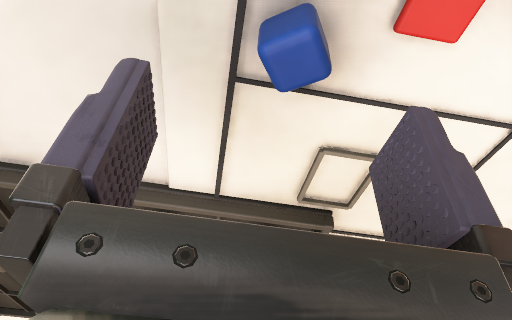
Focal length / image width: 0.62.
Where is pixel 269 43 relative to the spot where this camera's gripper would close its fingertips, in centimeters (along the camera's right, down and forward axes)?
(-0.2, -3.3, 0.6)

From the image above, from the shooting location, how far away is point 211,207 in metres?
0.26

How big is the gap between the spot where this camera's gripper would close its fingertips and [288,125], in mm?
76

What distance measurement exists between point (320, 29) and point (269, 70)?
27mm

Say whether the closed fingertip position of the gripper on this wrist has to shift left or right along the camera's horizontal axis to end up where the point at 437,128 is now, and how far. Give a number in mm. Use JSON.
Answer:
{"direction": "right", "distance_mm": 55}

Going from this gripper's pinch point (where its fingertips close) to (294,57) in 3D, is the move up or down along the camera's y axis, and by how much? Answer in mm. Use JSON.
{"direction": "up", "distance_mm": 28}

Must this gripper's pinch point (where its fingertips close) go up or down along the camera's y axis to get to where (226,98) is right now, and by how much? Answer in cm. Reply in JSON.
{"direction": "up", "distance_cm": 2.0}

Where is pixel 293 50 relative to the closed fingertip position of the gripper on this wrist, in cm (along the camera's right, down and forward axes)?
(0.8, -3.0, 0.5)

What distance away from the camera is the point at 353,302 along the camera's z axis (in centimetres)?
6.1

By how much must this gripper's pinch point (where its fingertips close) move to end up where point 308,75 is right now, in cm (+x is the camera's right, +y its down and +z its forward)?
(1.6, -2.2, 1.4)

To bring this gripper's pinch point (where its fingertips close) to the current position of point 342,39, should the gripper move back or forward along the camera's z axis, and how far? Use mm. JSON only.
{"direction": "forward", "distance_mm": 30}

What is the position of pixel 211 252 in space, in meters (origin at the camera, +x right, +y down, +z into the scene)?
(-0.009, 0.018, 0.063)

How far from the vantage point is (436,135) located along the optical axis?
10.9cm

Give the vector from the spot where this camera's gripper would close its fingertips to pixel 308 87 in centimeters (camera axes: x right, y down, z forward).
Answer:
(2.2, -2.5, 5.2)

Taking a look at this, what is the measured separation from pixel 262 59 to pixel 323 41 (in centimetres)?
2.7

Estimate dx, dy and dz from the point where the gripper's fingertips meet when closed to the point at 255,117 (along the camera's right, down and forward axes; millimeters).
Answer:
(-8, -11, 71)

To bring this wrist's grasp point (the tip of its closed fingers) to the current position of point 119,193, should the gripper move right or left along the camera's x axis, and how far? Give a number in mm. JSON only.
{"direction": "left", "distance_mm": 50}

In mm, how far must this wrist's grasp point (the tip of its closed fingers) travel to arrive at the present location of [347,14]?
66

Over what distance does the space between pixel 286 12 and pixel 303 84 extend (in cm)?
3.3

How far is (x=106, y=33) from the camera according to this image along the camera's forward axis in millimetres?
169
